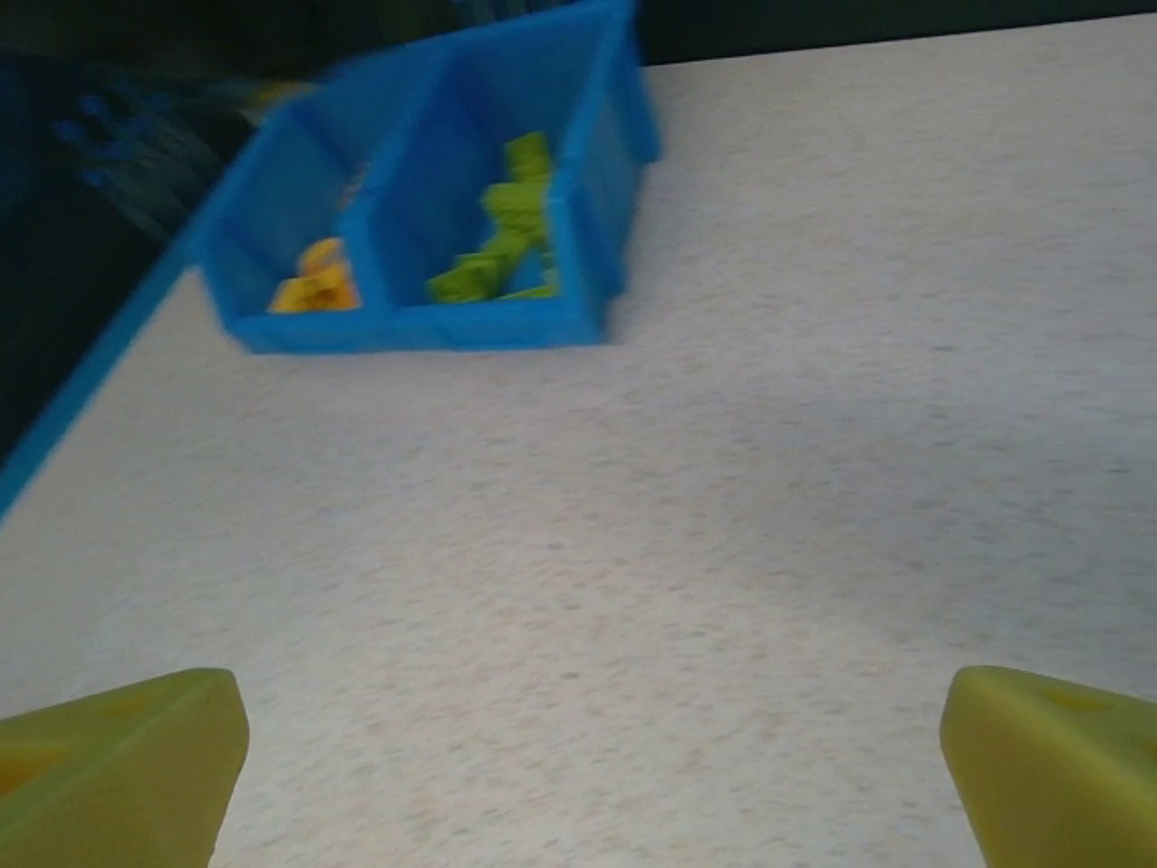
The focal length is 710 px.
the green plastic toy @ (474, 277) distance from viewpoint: 51.4 cm
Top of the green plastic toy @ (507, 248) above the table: 2.1 cm
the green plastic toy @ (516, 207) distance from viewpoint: 53.5 cm
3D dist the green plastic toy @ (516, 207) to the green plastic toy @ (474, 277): 6.8 cm
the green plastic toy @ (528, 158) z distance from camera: 57.6 cm
